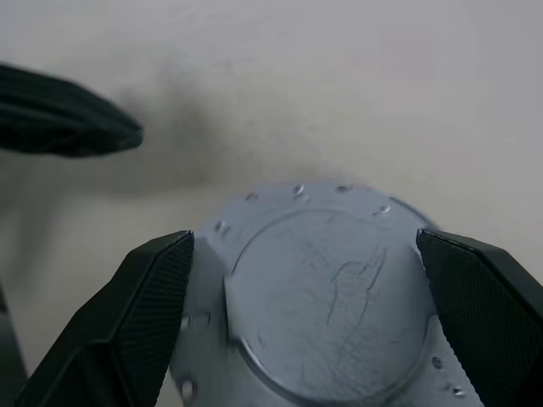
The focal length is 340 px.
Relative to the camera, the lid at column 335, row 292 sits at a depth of 0.088m.
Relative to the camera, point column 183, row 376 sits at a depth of 0.080m.
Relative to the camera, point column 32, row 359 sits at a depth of 0.118m.
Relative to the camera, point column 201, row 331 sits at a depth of 0.087m.
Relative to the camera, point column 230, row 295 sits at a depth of 0.088m.
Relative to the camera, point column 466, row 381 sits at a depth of 0.082m.
